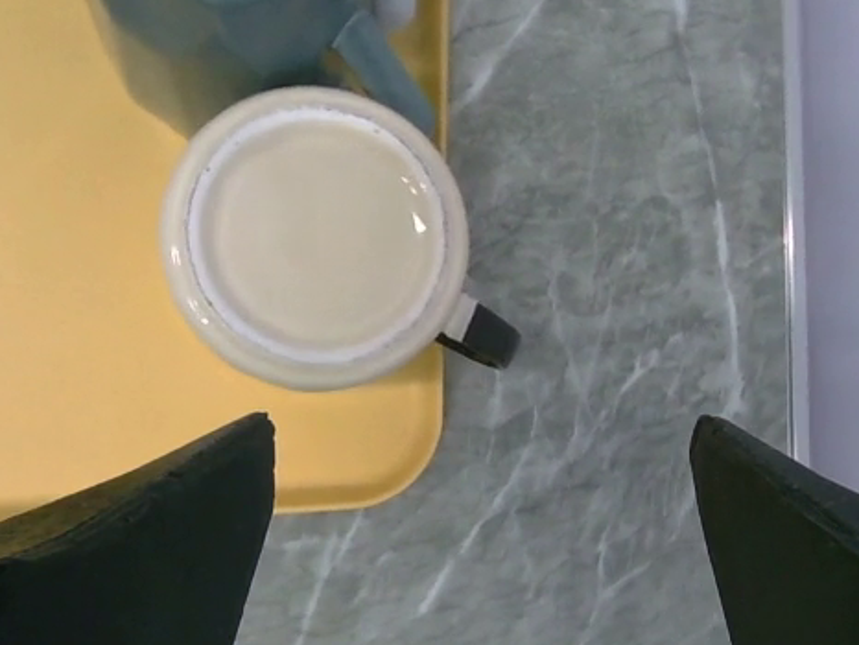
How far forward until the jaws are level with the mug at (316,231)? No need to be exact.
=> 7 centimetres
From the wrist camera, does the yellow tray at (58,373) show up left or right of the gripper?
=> Left
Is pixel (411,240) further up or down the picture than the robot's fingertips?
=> Up
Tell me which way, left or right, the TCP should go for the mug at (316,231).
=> Left
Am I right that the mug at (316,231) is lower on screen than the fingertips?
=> No
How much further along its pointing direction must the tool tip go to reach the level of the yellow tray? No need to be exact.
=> 7 centimetres
